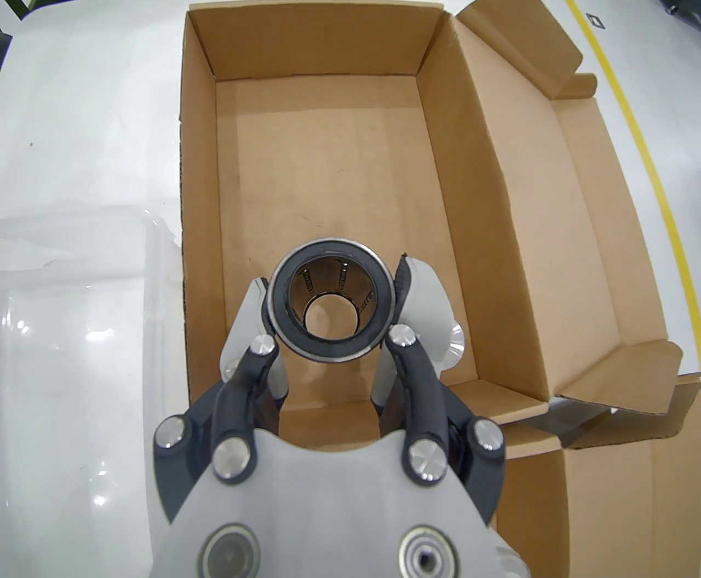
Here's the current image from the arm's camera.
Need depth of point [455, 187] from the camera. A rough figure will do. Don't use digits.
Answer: Two hundred twenty-four millimetres.
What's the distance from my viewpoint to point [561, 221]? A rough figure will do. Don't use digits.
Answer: Two hundred twenty-two millimetres.
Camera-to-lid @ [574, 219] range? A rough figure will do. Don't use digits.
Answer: Two hundred fifty millimetres.
